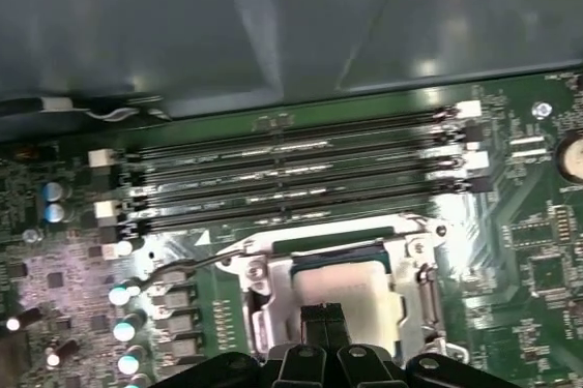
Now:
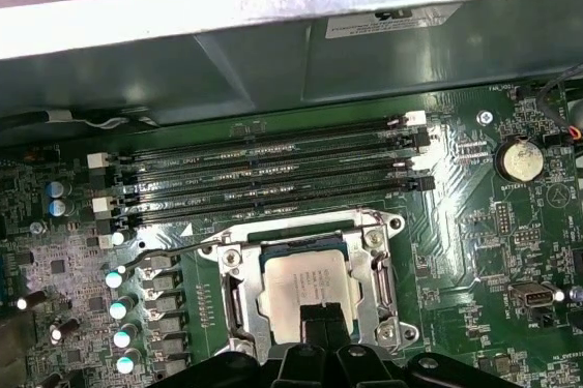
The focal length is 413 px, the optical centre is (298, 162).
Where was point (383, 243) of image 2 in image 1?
[428, 253]
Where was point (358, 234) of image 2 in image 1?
[400, 242]
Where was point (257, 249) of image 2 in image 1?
[284, 261]
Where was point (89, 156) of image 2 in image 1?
[91, 153]
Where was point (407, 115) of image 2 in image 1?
[458, 106]
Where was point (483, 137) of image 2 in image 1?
[539, 132]
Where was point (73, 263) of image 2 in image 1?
[72, 276]
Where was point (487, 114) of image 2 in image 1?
[544, 106]
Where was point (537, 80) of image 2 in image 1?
out of view
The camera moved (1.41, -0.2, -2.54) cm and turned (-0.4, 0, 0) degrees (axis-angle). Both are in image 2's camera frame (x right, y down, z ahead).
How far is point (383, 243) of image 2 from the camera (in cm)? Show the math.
Match in image 1: (428, 253)
Lens distortion: small
Without the rotation = (428, 253) rotated by (0.4, 0, 0) degrees = (428, 250)
Disparity in x = 428 - 383 = 45 px
Pixels from centre = 428 - 298 = 130 px
Depth = (focal length * move right - pixels from centre * move ahead) / disparity = (413 * 1.41 - 130 * (-2.54)) / 45 = (582.33 - (-330.2)) / 45 = 912.53 / 45 = 20.3 cm
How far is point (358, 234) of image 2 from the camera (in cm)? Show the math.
Match in image 1: (400, 242)
Lens distortion: small
Without the rotation = (400, 242) rotated by (0.4, 0, 0) degrees = (400, 239)
Disparity in x = 400 - 358 = 42 px
Pixels from centre = 400 - 298 = 102 px
Depth = (focal length * move right - pixels from centre * move ahead) / disparity = (413 * 1.41 - 102 * (-2.54)) / 42 = (582.33 - (-259.08)) / 42 = 841.41 / 42 = 20.0 cm
